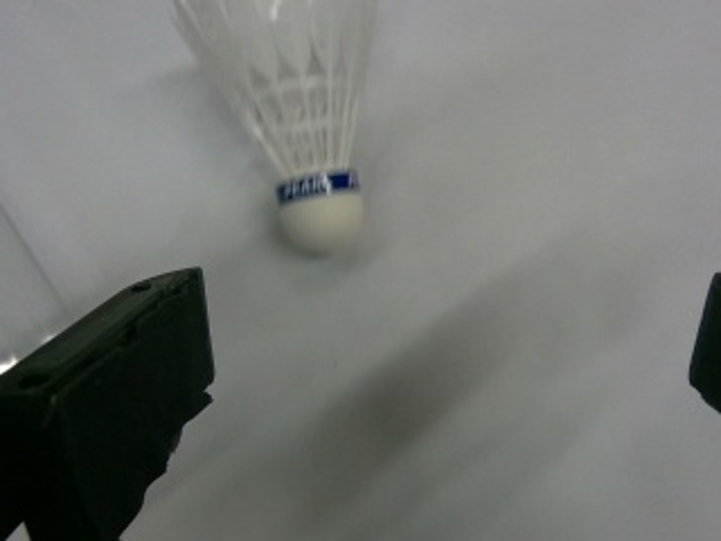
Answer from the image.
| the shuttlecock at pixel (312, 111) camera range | 17.6 centimetres |
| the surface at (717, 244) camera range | 16.4 centimetres |
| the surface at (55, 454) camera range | 5.9 centimetres |
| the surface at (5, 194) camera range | 17.2 centimetres |
